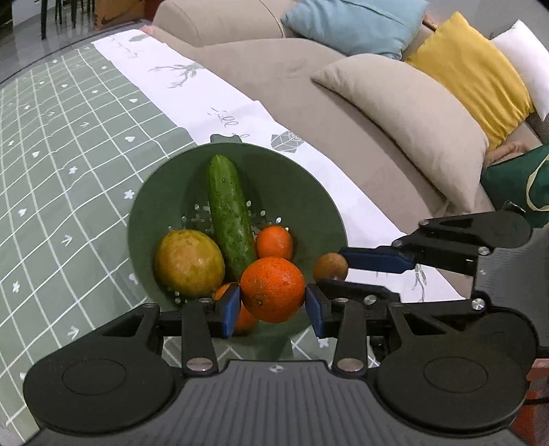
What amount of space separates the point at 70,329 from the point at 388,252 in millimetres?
301

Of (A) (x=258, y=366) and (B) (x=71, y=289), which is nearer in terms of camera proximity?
(A) (x=258, y=366)

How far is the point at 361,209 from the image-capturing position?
1.216 ft

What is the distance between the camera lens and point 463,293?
0.36 metres

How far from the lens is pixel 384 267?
162 millimetres

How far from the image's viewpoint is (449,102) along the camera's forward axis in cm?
49.9

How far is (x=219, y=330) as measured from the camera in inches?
3.88

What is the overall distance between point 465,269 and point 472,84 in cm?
78.9

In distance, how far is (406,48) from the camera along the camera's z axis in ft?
2.05

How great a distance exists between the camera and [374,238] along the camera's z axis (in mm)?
352

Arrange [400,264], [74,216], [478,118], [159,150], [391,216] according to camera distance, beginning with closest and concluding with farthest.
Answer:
[400,264] < [74,216] < [159,150] < [391,216] < [478,118]

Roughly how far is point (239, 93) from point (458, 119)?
522 mm

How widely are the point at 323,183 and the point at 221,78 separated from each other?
311mm

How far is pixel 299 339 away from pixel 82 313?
0.23m

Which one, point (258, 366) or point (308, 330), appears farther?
point (308, 330)

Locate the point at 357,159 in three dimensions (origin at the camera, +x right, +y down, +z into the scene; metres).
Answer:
(0.144, -0.123, 0.424)

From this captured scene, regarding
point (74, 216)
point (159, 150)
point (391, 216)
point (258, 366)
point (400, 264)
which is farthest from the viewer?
point (391, 216)

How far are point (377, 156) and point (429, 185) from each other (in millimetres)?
138

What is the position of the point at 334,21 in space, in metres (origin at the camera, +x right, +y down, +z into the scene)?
(0.196, -0.698, 0.632)

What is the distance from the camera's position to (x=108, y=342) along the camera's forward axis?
6.1cm

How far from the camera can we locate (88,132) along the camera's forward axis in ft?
0.98

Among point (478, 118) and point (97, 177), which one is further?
point (478, 118)

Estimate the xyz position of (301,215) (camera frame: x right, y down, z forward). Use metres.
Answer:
(0.028, -0.015, 0.282)
